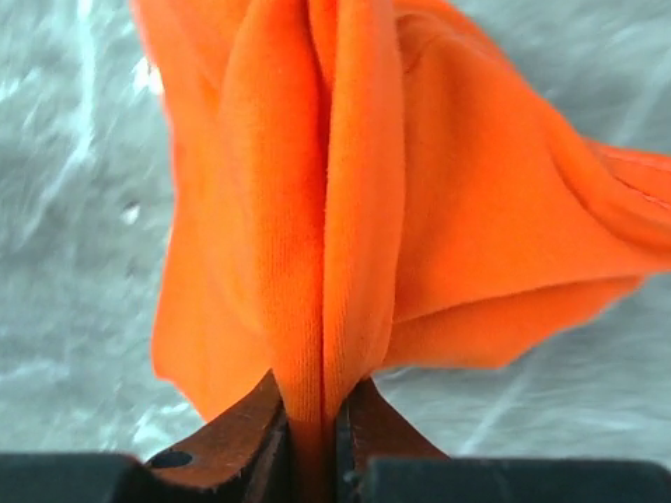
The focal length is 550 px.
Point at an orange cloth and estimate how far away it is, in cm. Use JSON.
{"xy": [313, 196], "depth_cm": 11.0}
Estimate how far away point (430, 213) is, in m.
0.21
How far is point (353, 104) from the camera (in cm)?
10.8
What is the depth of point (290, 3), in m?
0.12
